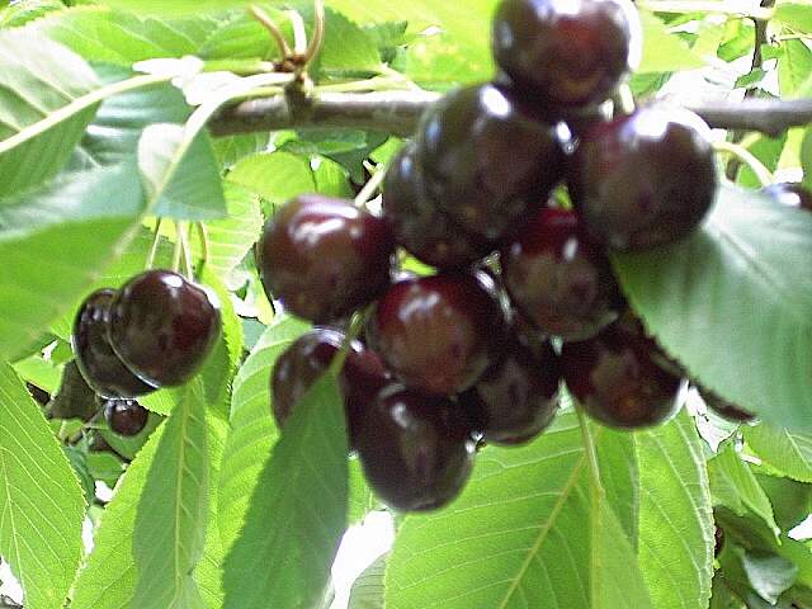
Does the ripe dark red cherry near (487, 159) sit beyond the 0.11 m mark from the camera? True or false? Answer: true
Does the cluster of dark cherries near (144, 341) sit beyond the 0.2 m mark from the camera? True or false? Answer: true
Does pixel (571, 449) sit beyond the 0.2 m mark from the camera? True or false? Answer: true
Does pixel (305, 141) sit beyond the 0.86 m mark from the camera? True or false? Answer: false
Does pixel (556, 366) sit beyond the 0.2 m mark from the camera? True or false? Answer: true
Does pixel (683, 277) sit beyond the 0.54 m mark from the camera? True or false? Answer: false
